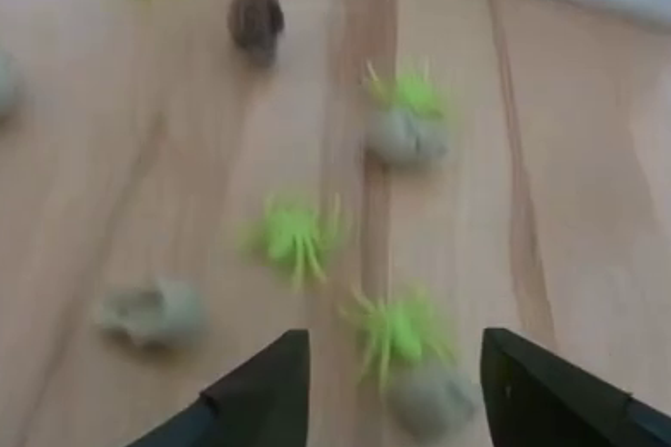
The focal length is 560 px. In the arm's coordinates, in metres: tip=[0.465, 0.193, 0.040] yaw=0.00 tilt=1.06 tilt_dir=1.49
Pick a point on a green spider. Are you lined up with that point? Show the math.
Green spider: at (398, 334)
Going straight down, the gripper lands at: (365, 405)
Gap right in the image ≈ 0.009 m
Gap up in the image ≈ 0.019 m
Image right, in the arm's axes = (cos(yaw), sin(yaw)) = (cos(0.00), sin(0.00)) = (1.000, 0.000)
Image up, in the arm's axes = (-sin(yaw), cos(yaw)) = (0.000, 1.000)
Move = gap right * image right + gap up * image up = 0.009 * (1.000, 0.000) + 0.019 * (0.000, 1.000) = (0.009, 0.019) m
New position = tip + move = (0.465, 0.193) + (0.009, 0.019) = (0.474, 0.212) m
Length of the move = sqrt(0.009^2 + 0.019^2) = 0.021 m
Lined up (within 0.02 m)? 0.021 >= 0.02, so no
